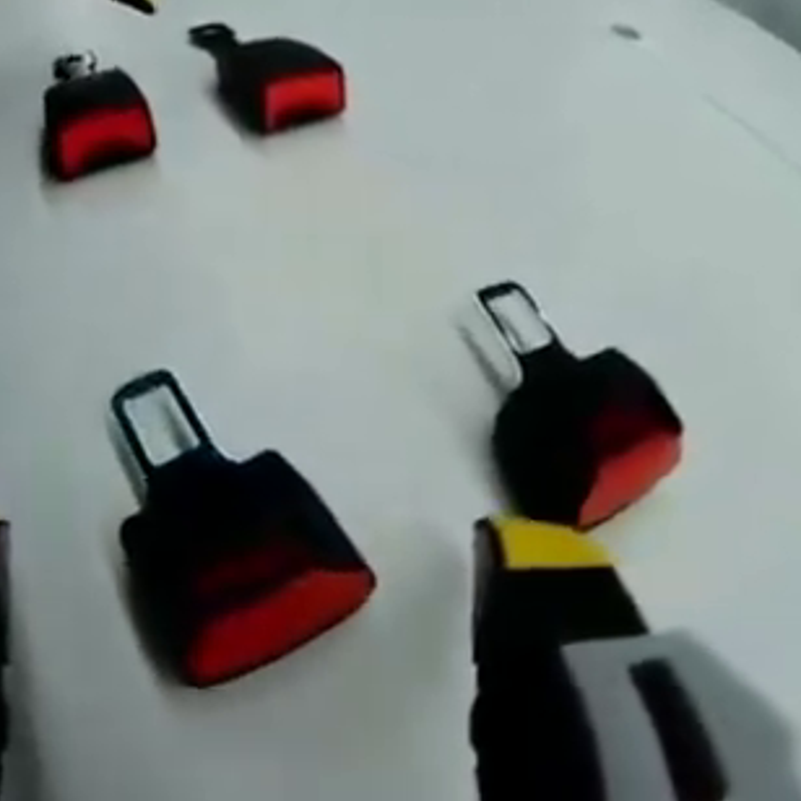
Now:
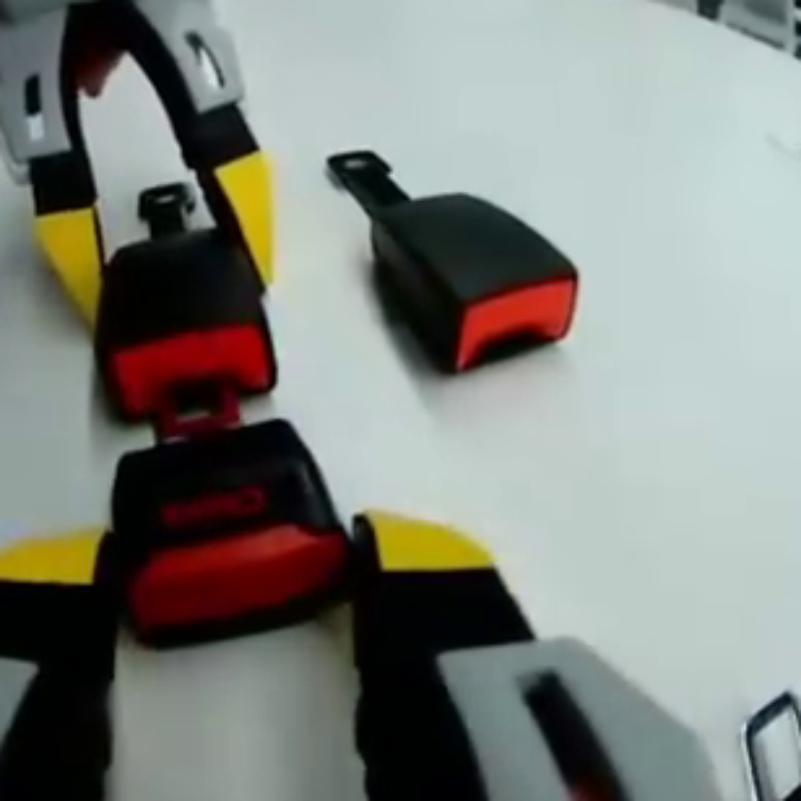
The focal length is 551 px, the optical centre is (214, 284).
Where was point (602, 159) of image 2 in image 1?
[406, 23]
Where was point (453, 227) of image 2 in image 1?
[264, 52]
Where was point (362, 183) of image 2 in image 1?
[215, 43]
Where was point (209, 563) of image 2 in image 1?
moved
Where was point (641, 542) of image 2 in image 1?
[396, 213]
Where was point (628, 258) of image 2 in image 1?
[408, 78]
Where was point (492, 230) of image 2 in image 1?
[290, 51]
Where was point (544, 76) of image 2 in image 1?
out of view
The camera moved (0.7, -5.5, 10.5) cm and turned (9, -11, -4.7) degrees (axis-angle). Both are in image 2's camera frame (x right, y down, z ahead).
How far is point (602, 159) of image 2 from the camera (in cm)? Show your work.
Match in image 1: (406, 23)
Lens distortion: too large to triangulate
Depth by eye: about 25.6 cm
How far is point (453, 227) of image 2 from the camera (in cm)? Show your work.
Match in image 1: (264, 52)
Lens distortion: too large to triangulate
Depth by eye: about 17.1 cm
